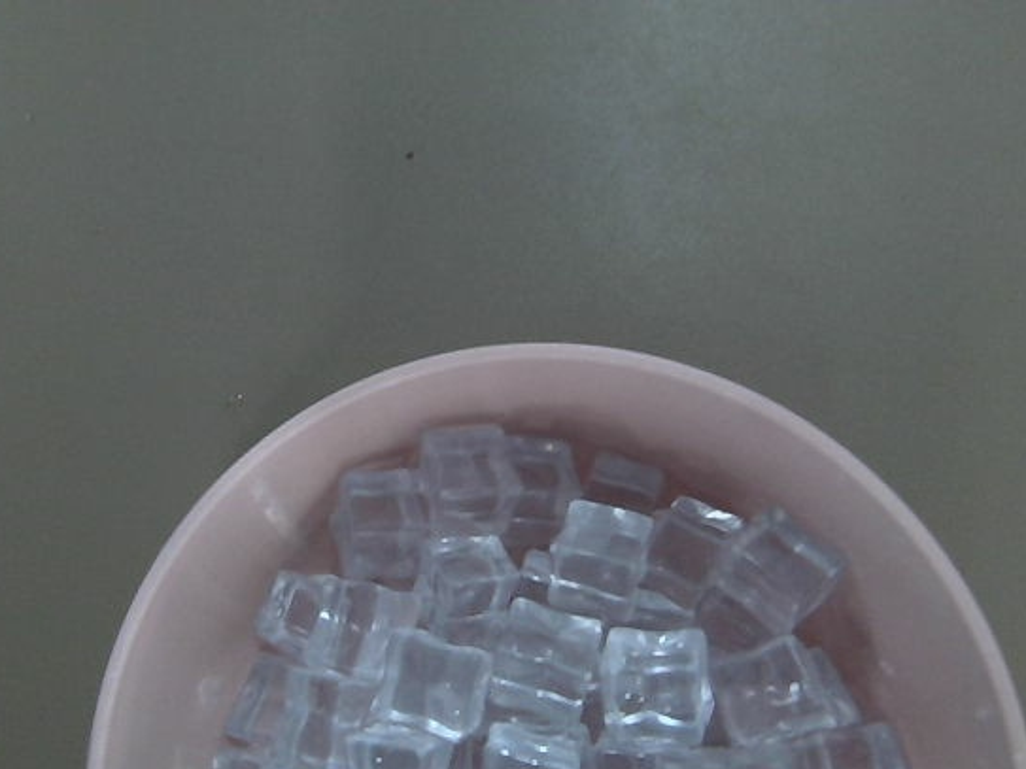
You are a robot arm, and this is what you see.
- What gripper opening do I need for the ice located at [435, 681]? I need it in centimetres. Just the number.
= 2.6
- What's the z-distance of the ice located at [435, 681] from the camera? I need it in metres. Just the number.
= 0.222
